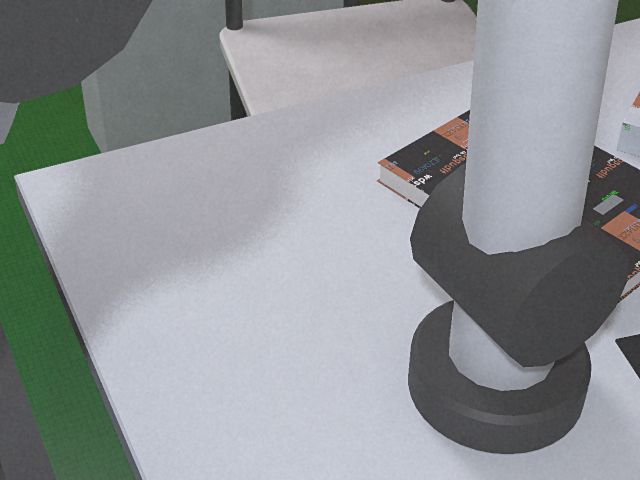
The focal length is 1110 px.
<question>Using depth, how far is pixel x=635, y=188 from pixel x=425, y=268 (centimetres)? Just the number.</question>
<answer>27</answer>
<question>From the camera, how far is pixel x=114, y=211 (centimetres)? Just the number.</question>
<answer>86</answer>
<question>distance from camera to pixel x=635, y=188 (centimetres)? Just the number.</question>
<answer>86</answer>
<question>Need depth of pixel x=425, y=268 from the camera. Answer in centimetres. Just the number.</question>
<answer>67</answer>
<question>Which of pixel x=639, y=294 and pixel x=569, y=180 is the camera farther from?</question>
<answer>pixel x=639, y=294</answer>
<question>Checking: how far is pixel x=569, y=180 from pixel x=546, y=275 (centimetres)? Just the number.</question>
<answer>5</answer>
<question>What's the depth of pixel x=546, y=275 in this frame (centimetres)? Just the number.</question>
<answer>59</answer>
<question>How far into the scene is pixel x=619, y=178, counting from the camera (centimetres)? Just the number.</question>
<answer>86</answer>
